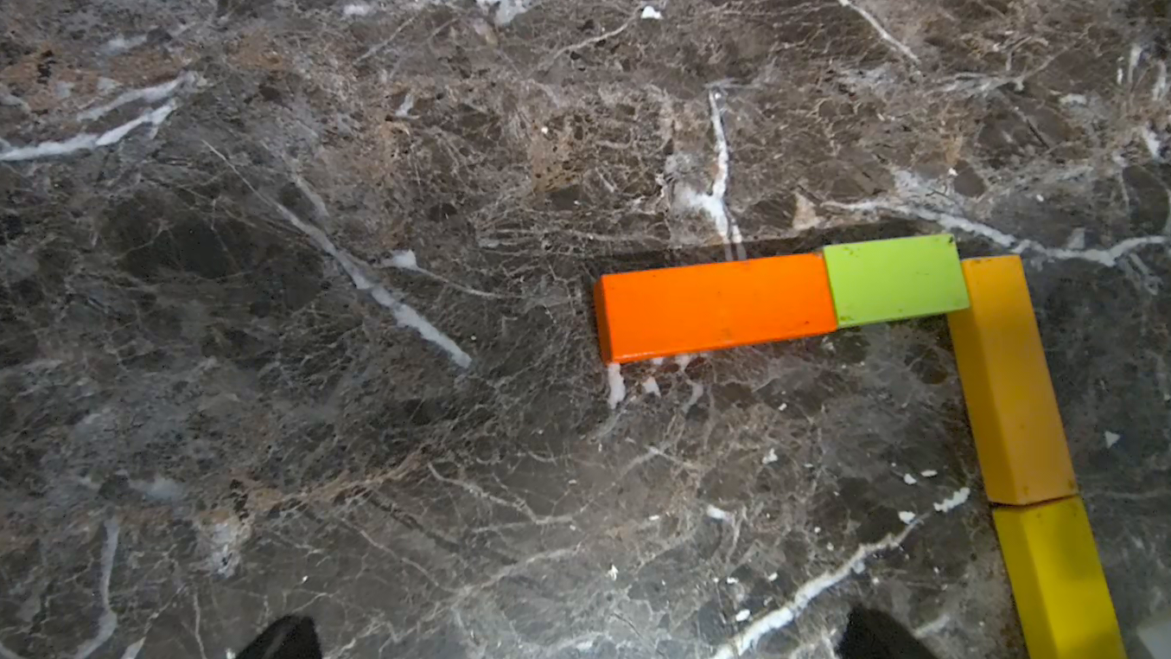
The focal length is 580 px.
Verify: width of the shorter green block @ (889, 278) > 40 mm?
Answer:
no
